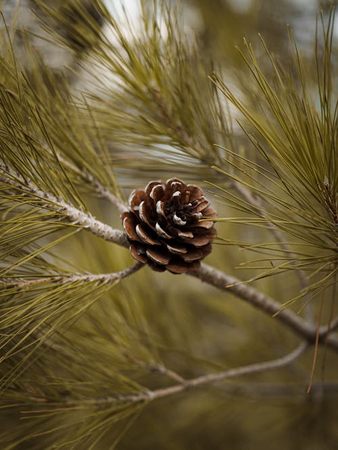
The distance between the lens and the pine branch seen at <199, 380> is 15.0 in.
